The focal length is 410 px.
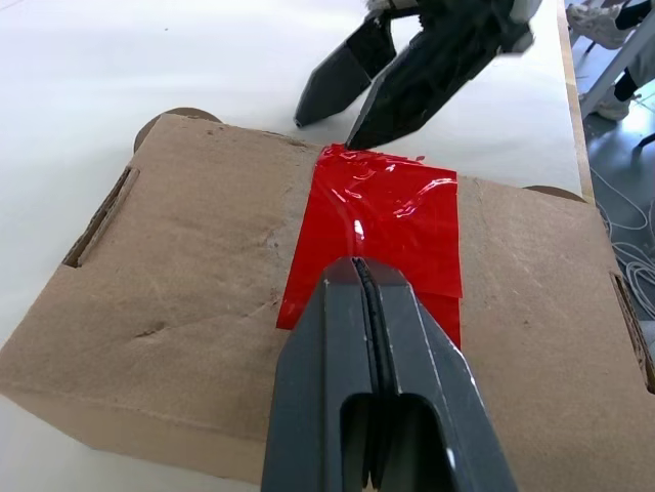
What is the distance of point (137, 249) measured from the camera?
0.11 meters

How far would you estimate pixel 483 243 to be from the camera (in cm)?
12.4

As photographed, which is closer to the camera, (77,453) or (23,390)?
(23,390)

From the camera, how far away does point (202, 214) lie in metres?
0.12

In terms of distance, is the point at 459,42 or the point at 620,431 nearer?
the point at 620,431

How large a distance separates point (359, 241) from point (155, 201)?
2.42 inches

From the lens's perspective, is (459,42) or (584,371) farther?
(459,42)

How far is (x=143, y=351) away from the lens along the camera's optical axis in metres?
0.09

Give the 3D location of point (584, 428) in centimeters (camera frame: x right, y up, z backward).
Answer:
(6.1, -4.3, -9.5)

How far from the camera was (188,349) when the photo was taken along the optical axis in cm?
9.2

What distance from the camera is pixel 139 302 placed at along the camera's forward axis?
9.8 cm

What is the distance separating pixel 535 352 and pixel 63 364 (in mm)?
113

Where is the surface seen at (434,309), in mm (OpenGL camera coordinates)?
(27, -15, -101)

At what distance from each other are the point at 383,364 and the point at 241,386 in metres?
0.04

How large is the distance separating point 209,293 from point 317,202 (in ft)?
0.13

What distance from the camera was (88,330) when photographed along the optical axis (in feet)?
0.30

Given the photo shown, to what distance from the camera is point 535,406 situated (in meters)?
0.10

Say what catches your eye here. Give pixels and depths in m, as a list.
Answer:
- red tape (395, 204): 0.118 m
